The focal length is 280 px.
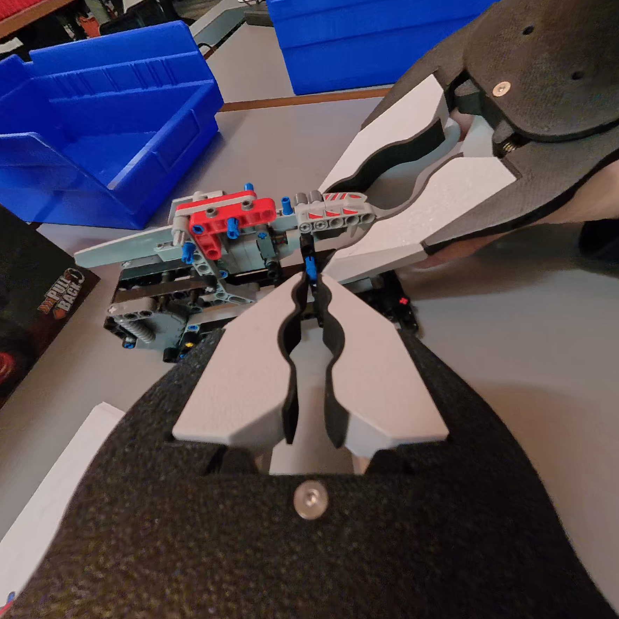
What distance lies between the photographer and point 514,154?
0.11 m

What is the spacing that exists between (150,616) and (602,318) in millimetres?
223

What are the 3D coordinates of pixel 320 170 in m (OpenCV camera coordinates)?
(0.010, -0.141, 0.282)

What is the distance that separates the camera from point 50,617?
4.0 centimetres

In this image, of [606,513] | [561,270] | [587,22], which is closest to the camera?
[587,22]

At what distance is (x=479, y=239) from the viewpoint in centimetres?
13.2

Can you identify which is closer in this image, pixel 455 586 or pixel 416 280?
pixel 455 586

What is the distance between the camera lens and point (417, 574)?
0.138 feet

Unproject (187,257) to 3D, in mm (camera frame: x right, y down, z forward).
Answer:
(-56, -24, 129)

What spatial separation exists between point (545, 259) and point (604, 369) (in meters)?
0.07

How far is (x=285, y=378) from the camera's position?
0.258 feet

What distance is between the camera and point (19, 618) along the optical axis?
0.136 feet

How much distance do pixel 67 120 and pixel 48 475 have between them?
509 millimetres

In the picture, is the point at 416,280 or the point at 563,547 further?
the point at 416,280

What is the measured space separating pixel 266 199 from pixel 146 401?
9.4cm

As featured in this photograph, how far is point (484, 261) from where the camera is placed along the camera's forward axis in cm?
19.1

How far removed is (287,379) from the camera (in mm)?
78

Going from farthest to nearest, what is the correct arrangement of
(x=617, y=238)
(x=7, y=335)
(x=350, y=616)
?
(x=7, y=335) → (x=617, y=238) → (x=350, y=616)

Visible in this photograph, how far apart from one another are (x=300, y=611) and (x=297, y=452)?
0.12 meters

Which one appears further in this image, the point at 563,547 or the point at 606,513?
the point at 606,513

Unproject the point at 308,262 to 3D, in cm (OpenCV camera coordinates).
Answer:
(-0.1, -2.5, 14.8)

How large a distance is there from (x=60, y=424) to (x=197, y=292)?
143mm

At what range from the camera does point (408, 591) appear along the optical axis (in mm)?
41
